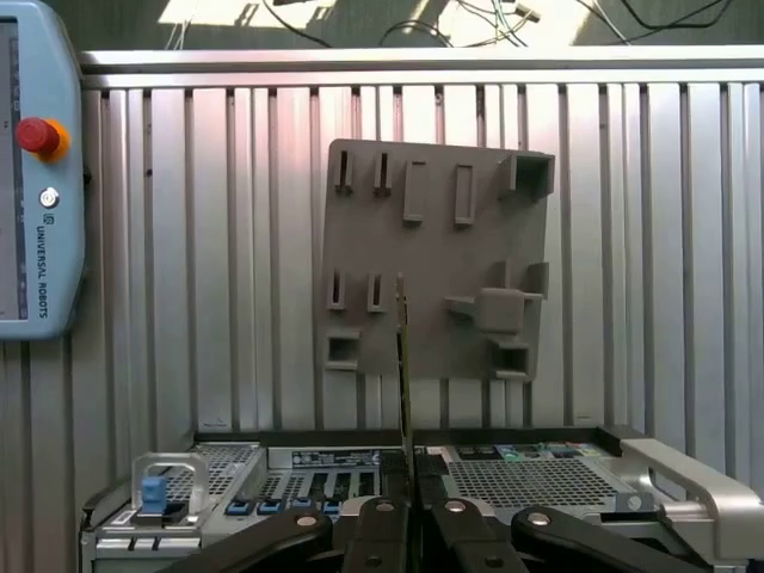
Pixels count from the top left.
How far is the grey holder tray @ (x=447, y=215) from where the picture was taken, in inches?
17.3 inches
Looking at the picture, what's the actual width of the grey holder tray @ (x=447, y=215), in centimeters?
20.0 centimeters
